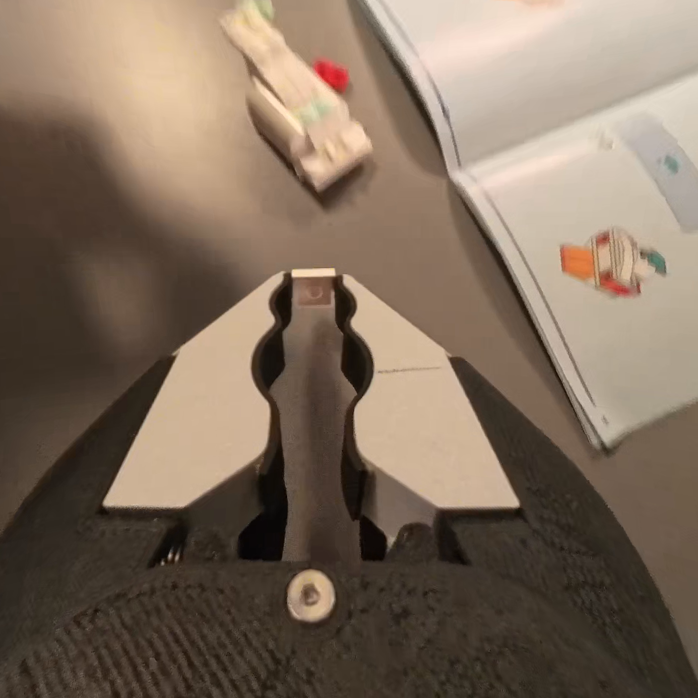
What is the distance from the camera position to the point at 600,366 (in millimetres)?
171

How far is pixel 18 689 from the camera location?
4.3cm

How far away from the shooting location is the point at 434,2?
18.1cm

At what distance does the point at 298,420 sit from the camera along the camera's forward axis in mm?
168

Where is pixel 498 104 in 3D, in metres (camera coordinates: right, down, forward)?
(0.064, -0.108, 0.175)

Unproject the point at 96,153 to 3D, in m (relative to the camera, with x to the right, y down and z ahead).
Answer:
(-0.119, -0.092, 0.172)

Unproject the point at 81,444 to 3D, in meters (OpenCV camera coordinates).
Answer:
(-0.049, 0.017, 0.072)

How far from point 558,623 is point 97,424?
79mm

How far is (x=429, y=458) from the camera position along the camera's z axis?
75mm

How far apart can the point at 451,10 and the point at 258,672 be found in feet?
0.792

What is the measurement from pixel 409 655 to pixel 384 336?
66mm

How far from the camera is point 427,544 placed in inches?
2.46

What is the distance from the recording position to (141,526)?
2.44 inches

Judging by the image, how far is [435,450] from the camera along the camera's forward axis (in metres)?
0.077

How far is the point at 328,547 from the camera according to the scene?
0.536 feet

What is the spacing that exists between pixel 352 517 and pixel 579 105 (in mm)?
202

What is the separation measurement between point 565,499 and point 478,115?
16.5 centimetres

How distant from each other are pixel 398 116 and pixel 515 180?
0.198ft
